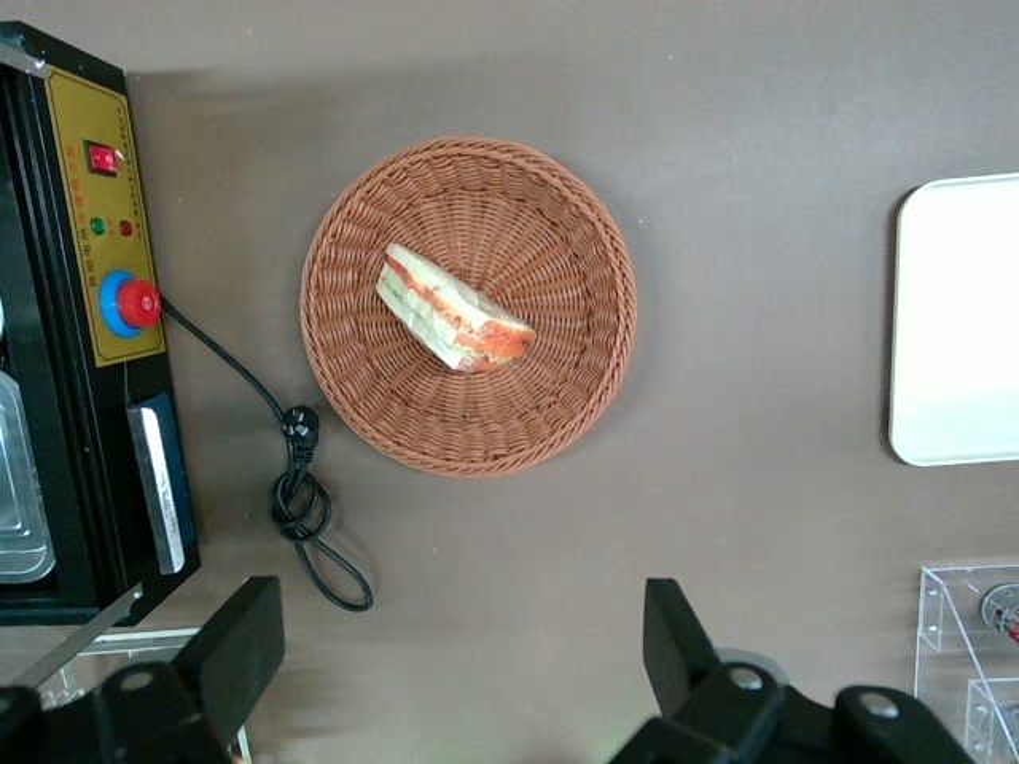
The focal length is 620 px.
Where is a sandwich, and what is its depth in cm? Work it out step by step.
Location: (452, 311)
Endpoints: (425, 345), (466, 284)
Span in pixels = sqrt((466 - 425)**2 + (345 - 284)**2) = 73 px
Real span ~ 5.9 cm
Distance = focal length * real span / span in pixels = 620 * 5.9 / 73 = 50.1 cm
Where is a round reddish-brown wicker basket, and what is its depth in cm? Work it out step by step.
Location: (366, 400)
Endpoints: (300, 306), (636, 306)
Span in pixels = 636 - 300 = 336 px
Real span ~ 29.2 cm
Distance = focal length * real span / span in pixels = 620 * 29.2 / 336 = 53.9 cm
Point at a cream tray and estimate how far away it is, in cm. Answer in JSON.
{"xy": [957, 320], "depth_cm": 56.7}
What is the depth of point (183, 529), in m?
0.595
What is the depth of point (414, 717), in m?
0.681
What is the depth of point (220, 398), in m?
0.615
